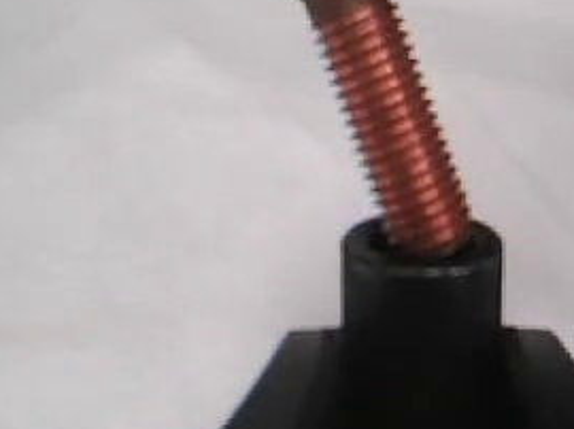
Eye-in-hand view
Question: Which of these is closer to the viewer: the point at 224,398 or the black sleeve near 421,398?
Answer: In the comparison between the point at 224,398 and the black sleeve near 421,398, the closer to the camera is the black sleeve near 421,398.

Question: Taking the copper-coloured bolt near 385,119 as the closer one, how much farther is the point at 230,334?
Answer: Along the depth axis, the point at 230,334 lies beyond the copper-coloured bolt near 385,119 by 12.1 in.

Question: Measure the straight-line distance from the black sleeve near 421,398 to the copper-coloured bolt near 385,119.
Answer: A straight line from the black sleeve near 421,398 to the copper-coloured bolt near 385,119 would be 1.1 in long.

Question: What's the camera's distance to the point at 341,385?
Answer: The point at 341,385 has a depth from the camera of 4.3 in.

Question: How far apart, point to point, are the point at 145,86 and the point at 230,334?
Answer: The Euclidean distance from the point at 145,86 to the point at 230,334 measures 4.7 in.

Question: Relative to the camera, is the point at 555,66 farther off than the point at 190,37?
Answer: Yes

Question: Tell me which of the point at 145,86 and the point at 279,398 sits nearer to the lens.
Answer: When the point at 145,86 and the point at 279,398 are compared by distance to the camera, the closer is the point at 279,398.

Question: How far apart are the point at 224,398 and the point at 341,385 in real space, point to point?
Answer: Straight-line distance, the point at 224,398 to the point at 341,385: 11.5 in.

